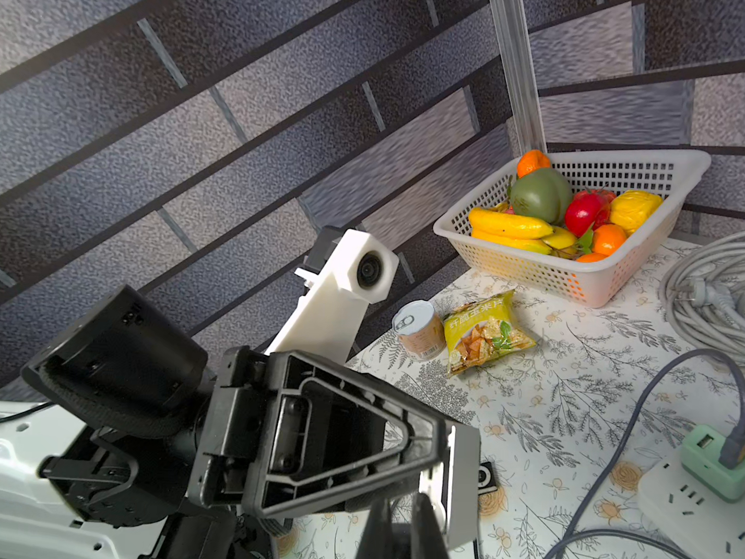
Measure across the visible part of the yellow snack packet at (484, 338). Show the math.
Physical size ≈ 9.5 cm
Edge pixels: (472, 302), (492, 359)
Size in pixels = √((492 - 472)² + (359 - 302)²) = 60 px
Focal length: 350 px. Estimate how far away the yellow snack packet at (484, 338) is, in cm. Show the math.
Depth = focal length · physical size / size in pixels = 350 · 9.5 / 60 = 55.4 cm
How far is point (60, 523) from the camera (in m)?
0.297
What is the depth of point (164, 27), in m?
0.431
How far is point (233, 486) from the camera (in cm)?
15.4
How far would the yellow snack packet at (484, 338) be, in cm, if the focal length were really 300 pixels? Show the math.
Depth = focal length · physical size / size in pixels = 300 · 9.5 / 60 = 47.5 cm
